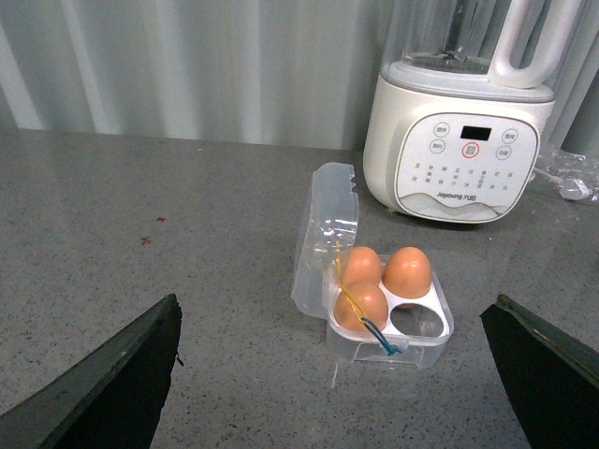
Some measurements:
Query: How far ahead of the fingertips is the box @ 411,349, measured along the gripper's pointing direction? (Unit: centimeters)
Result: 12.9 cm
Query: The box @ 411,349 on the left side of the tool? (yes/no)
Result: no
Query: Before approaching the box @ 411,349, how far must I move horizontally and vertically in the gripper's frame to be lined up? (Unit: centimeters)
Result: right: 7.9 cm, then down: 15.8 cm
